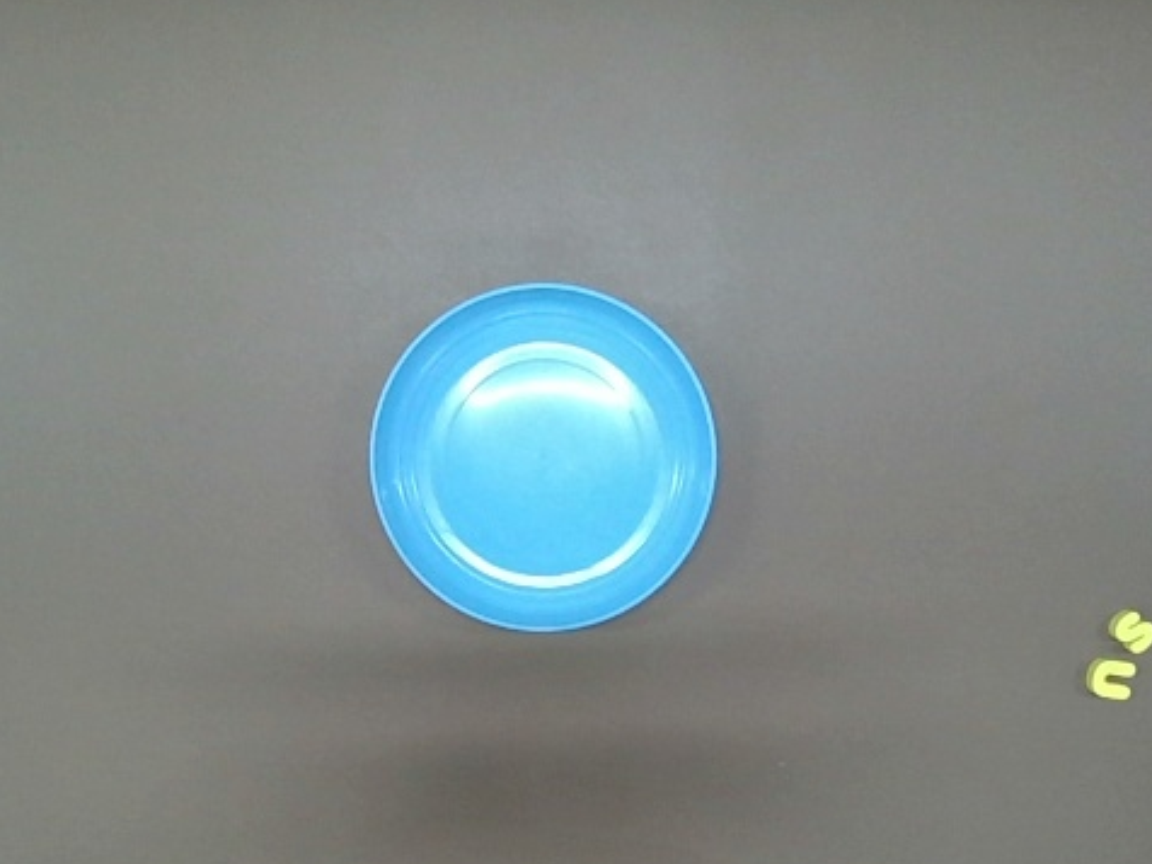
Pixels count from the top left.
In this image, is the blue plate narrower than 0.31 metres? (yes/no) Answer: Yes
